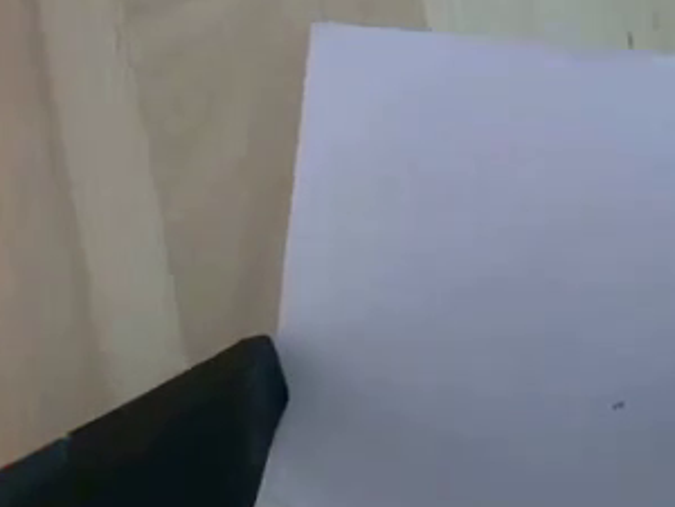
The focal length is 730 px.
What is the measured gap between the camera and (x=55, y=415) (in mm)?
114

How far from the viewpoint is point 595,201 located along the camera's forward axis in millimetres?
98

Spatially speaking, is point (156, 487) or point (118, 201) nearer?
point (156, 487)

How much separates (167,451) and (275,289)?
0.033m

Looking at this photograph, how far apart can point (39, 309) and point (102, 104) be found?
31mm

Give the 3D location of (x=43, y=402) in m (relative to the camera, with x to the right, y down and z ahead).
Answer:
(-0.042, 0.022, 0.114)

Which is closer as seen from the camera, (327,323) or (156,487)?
(156,487)

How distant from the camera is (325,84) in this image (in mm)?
105

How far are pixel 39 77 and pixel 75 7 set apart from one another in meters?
0.011

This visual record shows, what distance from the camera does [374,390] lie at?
10.3 centimetres

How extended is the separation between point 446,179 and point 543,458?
0.136 feet

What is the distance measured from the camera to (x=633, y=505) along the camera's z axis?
0.312 feet

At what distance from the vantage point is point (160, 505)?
0.257 ft

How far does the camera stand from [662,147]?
0.313 feet

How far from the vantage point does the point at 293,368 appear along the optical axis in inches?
4.13

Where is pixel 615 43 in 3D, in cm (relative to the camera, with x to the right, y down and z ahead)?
(3.8, -2.9, 9.6)

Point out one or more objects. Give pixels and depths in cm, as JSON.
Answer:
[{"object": "small pale pink square eraser", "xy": [554, 303], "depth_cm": 9.9}]
